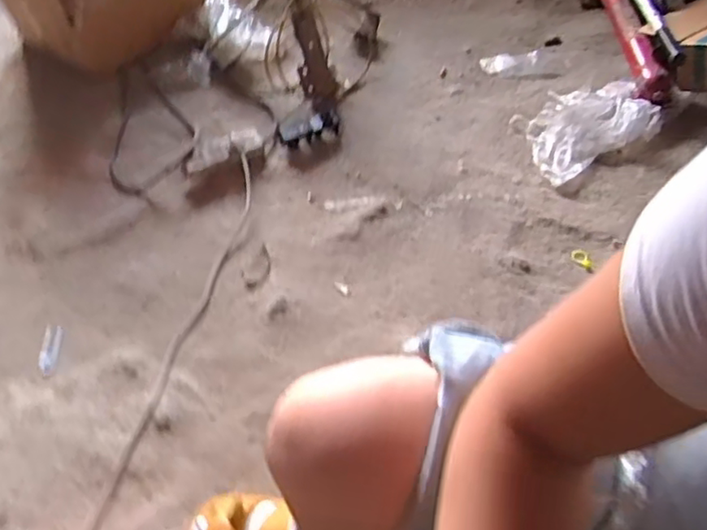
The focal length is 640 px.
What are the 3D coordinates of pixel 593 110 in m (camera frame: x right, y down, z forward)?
(0.478, -0.308, 1.274)

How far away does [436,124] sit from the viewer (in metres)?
1.345

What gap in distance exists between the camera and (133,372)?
1036 millimetres

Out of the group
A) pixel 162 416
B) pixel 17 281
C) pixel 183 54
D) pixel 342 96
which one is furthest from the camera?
pixel 183 54

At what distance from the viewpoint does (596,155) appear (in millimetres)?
1270

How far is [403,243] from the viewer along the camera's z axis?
1.168 metres

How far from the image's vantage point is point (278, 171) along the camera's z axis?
131.1cm

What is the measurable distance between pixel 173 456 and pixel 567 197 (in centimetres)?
82.8

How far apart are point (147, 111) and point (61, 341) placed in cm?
60.7

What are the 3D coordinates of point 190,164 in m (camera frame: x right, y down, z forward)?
(-0.329, -0.203, 1.291)

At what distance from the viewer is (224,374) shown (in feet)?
3.378

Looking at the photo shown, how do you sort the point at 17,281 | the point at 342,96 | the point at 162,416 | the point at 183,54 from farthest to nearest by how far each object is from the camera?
the point at 183,54 → the point at 342,96 → the point at 17,281 → the point at 162,416

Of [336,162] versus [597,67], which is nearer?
[336,162]

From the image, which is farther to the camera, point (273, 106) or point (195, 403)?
point (273, 106)

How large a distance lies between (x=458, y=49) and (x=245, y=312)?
0.868 m

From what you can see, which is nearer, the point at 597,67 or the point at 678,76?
the point at 678,76

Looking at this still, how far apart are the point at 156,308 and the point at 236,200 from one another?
274mm

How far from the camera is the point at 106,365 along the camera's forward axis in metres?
1.053

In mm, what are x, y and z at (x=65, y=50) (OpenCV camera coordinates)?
(-737, -548, 1635)

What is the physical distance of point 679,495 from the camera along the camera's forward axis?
441 mm

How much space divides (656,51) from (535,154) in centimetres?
36.3

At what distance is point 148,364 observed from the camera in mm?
1043

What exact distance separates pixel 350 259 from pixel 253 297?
18.8cm
